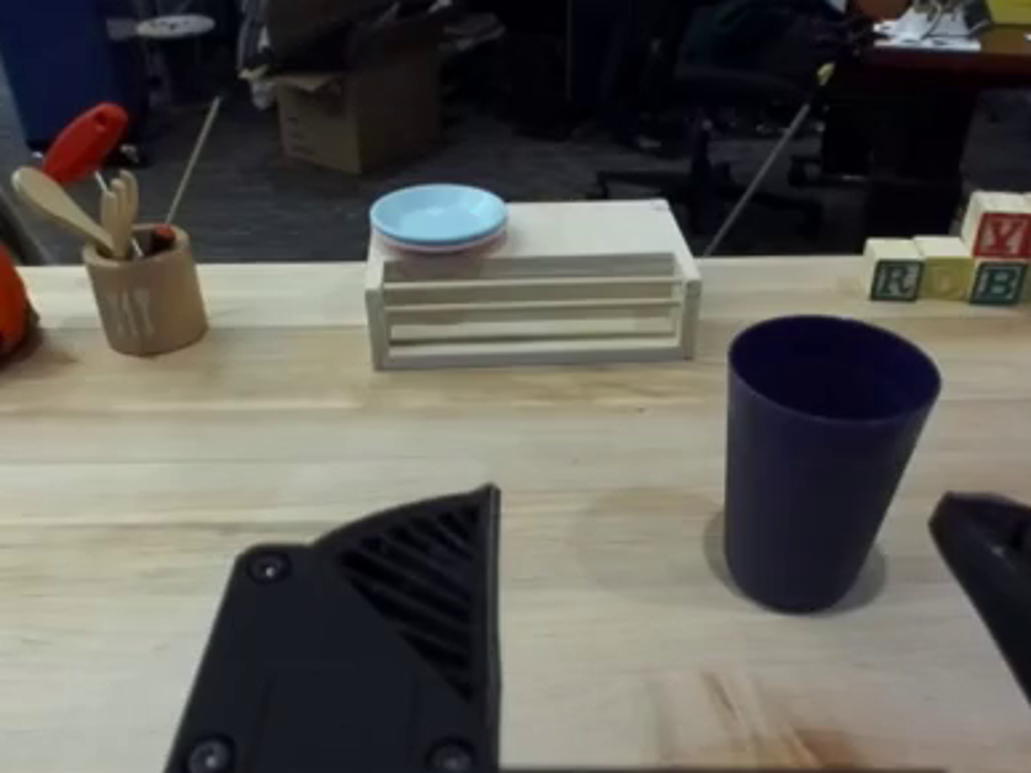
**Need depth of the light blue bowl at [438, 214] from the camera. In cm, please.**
Close to 56.3 cm.

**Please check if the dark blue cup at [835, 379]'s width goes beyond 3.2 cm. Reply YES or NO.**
YES

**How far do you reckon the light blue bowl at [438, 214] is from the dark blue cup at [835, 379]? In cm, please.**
Somewhere around 26.3 cm.

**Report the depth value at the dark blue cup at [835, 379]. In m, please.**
I'd say 0.395 m.

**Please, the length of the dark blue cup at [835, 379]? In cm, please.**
11.6 cm.

